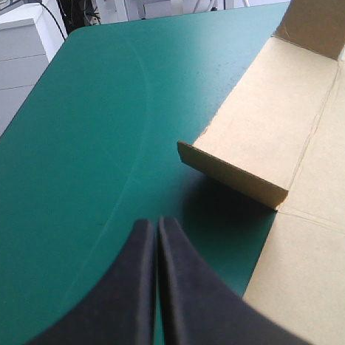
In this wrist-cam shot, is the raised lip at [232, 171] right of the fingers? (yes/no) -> yes
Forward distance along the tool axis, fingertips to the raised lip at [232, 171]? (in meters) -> 0.182 m more.
